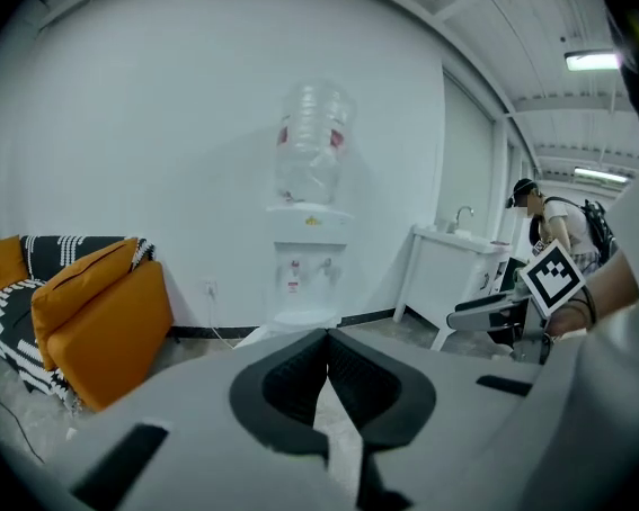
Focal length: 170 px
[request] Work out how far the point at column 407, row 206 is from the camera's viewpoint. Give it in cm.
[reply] around 106.2 cm
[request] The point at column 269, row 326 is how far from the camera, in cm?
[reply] around 60.0 cm
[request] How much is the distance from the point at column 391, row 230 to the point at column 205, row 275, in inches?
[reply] around 45.7 in
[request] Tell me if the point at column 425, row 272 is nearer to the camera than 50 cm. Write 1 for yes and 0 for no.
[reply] 0
